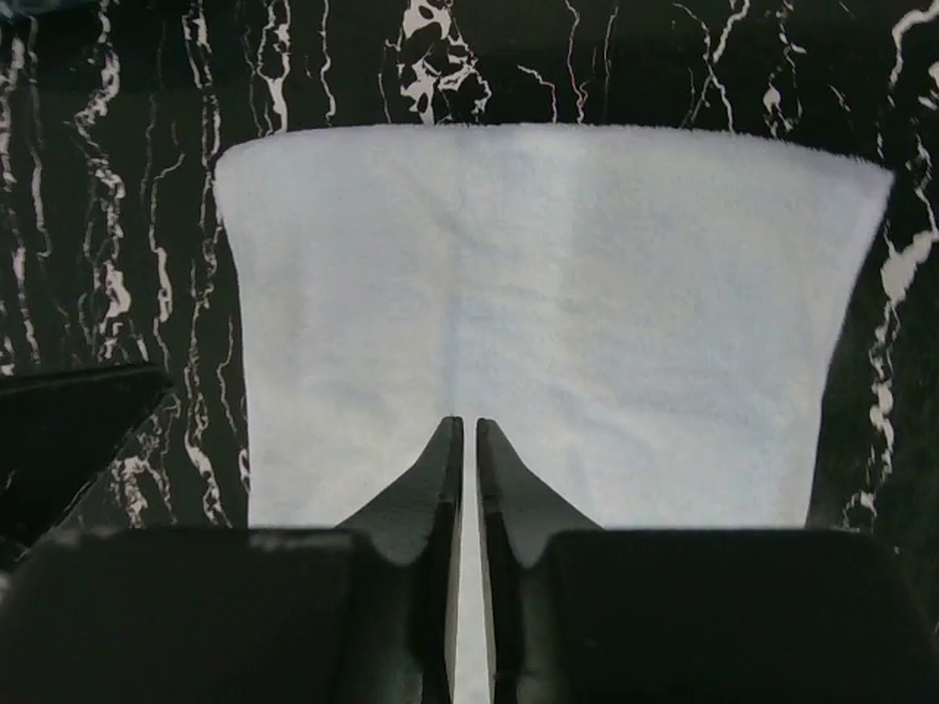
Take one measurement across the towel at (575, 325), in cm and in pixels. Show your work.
Physical size ~ 33.4 cm
Edges: (244, 325), (839, 325)
Size in pixels = 839 - 244 = 595 px
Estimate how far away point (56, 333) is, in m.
0.471
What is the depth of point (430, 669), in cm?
6.6
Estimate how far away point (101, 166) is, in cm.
41.0
